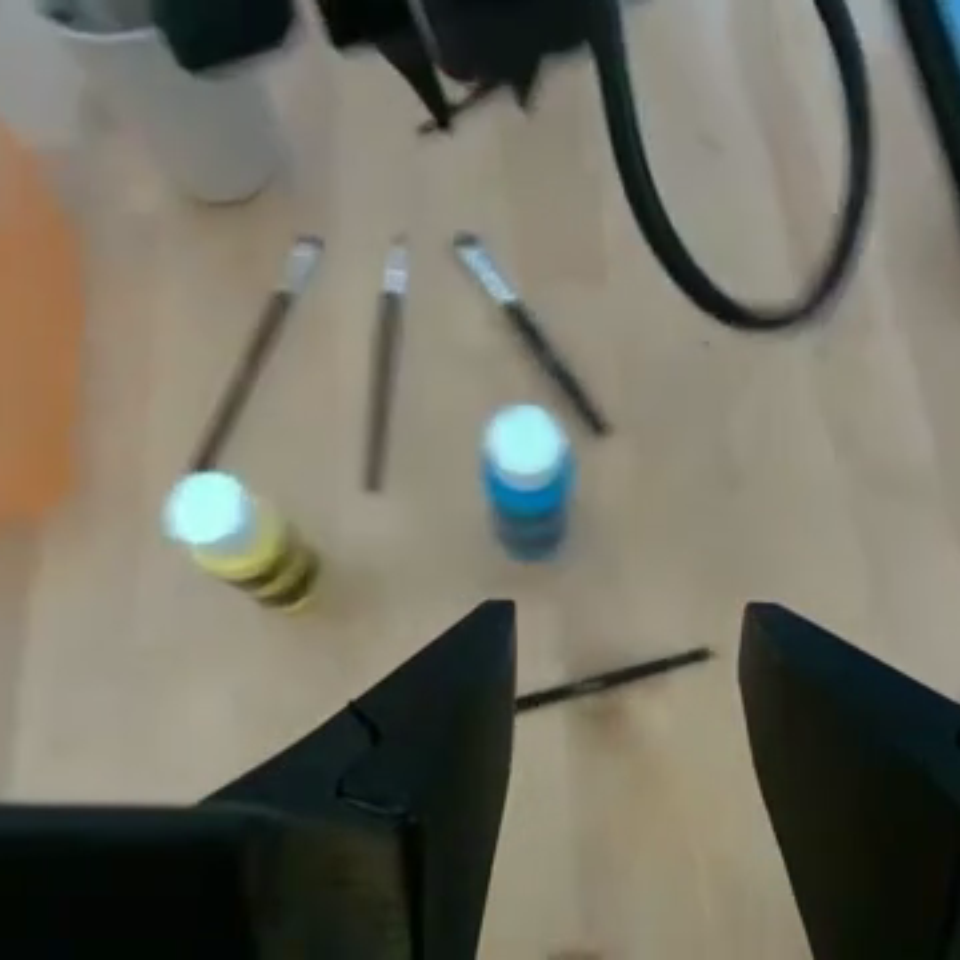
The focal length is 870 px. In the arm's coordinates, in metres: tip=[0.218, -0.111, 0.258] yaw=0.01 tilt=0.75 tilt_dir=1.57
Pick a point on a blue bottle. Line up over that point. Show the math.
Blue bottle: at (524, 454)
Spot straight below the gripper: (565, 787)
Offset right in the image ≈ -0.017 m
Offset up in the image ≈ 0.103 m
Image right, in the arm's axes = (cos(yaw), sin(yaw)) = (cos(0.01), sin(0.01)) = (1.000, 0.010)
Image up, in the arm's axes = (-sin(yaw), cos(yaw)) = (-0.010, 1.000)
Move = offset right * image right + offset up * image up = -0.017 * (1.000, 0.010) + 0.103 * (-0.010, 1.000) = (-0.018, 0.103) m
Target = tip + move = (0.218, -0.111) + (-0.018, 0.103) = (0.200, -0.008) m
Distance to move = sqrt((-0.018)^2 + 0.103^2) = 0.105 m
Lined up already (within 0.02 m)? 0.105 >= 0.02, so no
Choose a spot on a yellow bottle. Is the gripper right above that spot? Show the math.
Yellow bottle: at (246, 545)
Spot straight below the gripper: (565, 787)
Offset right in the image ≈ -0.115 m
Offset up in the image ≈ 0.076 m
Image right, in the arm's axes = (cos(yaw), sin(yaw)) = (cos(0.01), sin(0.01)) = (1.000, 0.010)
Image up, in the arm's axes = (-sin(yaw), cos(yaw)) = (-0.010, 1.000)
Move = offset right * image right + offset up * image up = -0.115 * (1.000, 0.010) + 0.076 * (-0.010, 1.000) = (-0.116, 0.075) m
Target = tip + move = (0.218, -0.111) + (-0.116, 0.075) = (0.102, -0.036) m
Distance to move = sqrt((-0.116)^2 + 0.075^2) = 0.138 m
Lined up (within 0.02 m)? 0.138 >= 0.02, so no
